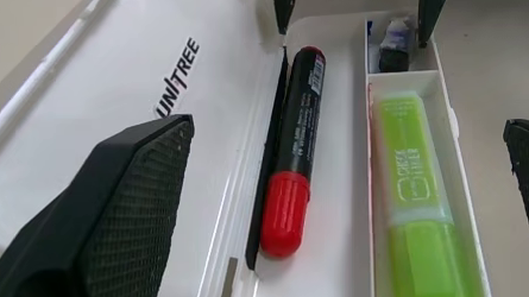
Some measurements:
**Question:** For grasp planning: is the width of the red marker at (287, 203) more than 3 cm? True or false?
**Answer:** False

**Question:** What is the camera-frame offset (left/right, up/down, forward/back) of the black strip at (270, 144) relative to the red marker at (287, 203)? Answer in cm.
**Answer:** 1.0 cm left, then 2.1 cm up, then 3.1 cm forward

